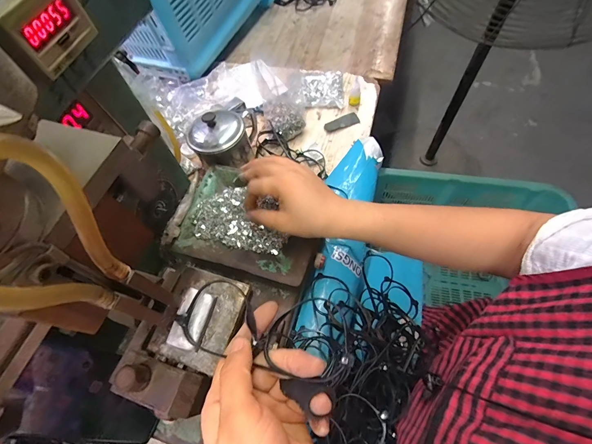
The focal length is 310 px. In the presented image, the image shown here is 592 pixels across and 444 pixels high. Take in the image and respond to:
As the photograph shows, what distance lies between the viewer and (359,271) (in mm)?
494

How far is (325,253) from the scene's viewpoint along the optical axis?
486mm

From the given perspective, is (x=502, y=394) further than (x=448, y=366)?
No

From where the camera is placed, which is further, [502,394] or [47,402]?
[47,402]

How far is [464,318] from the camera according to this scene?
477 mm

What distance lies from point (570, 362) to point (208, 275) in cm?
27.8

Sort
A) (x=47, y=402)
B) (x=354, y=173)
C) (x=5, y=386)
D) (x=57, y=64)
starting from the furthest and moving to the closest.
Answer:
(x=354, y=173) → (x=47, y=402) → (x=57, y=64) → (x=5, y=386)

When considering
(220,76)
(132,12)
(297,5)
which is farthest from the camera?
(297,5)

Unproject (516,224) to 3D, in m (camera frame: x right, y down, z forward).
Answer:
(0.242, 0.002, 0.338)

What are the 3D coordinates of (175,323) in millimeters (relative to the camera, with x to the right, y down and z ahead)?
(-99, 84, 254)

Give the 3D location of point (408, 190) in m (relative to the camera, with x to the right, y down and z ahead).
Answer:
(0.500, -0.140, 1.367)

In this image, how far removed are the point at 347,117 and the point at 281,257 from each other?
400 mm

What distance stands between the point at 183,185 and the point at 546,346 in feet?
1.478

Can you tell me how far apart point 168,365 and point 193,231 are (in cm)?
23.2

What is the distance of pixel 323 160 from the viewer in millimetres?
592

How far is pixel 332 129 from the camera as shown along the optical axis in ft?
2.185

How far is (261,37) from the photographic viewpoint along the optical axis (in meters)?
1.002

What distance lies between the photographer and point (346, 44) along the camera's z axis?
107.1 centimetres

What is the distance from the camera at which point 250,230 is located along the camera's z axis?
0.447 m

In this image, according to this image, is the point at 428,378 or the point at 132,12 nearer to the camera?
the point at 132,12

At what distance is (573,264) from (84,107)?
1.417 ft

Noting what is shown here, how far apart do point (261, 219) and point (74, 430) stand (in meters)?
0.281

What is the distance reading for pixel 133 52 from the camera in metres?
0.753
